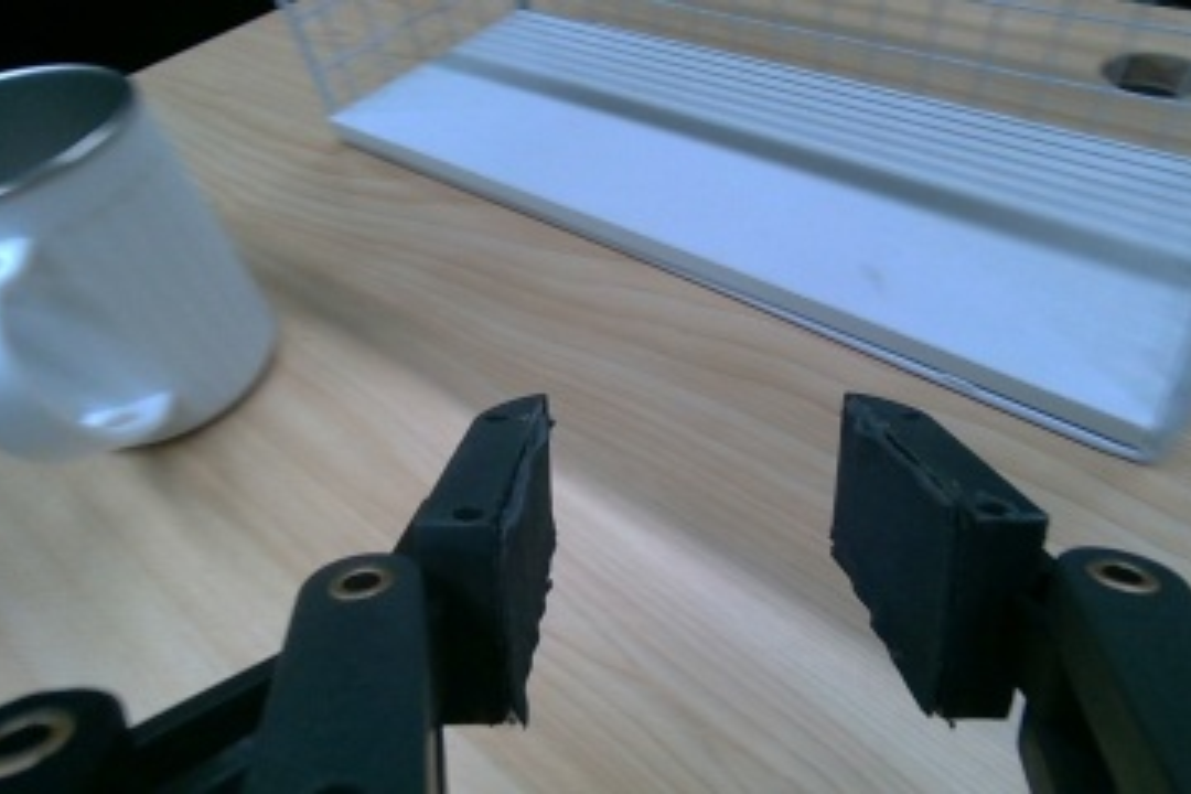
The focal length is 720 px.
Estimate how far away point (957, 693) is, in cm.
7.7
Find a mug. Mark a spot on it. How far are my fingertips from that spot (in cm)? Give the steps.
Where the fingertips would meet: at (691, 438), depth ≈ 11.2 cm
Mug: at (74, 263), depth ≈ 19.8 cm
Forward = object depth − fingertip depth = 19.8 − 11.2 = 8.6 cm
Right of the fingertips ≈ -16.4 cm
Down from the fingertips ≈ -4.3 cm
Distance = √(forward² + right² + down²) = √(8.6² + (-16.4)² + (-4.3)²) = 19.0 cm
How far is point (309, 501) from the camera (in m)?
0.23
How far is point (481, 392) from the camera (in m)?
0.26
